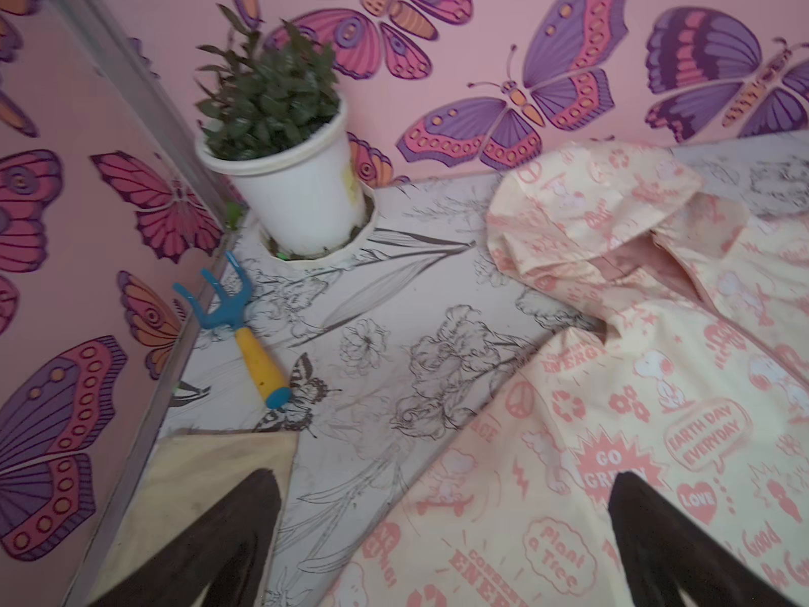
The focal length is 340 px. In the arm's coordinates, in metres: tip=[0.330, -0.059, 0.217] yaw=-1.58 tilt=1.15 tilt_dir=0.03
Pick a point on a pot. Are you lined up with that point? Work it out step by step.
Pot: pixel (298, 186)
Where the gripper would land, going straight down: (475, 554)
Error right in the image: about -0.167 m
Error up in the image: about 0.295 m
Image right, in the arm's axes = (cos(yaw), sin(yaw)) = (cos(-1.58), sin(-1.58)) = (-0.009, -1.000)
Image up, in the arm's axes = (-sin(yaw), cos(yaw)) = (1.000, -0.009)
Move = error right * image right + error up * image up = -0.167 * (-0.009, -1.000) + 0.295 * (1.000, -0.009) = (0.297, 0.164) m
Goal = tip + move = (0.330, -0.059) + (0.297, 0.164) = (0.627, 0.105) m
Length of the move = sqrt(0.297^2 + 0.164^2) = 0.339 m
Lined up (within 0.02 m)? 0.339 >= 0.02, so no
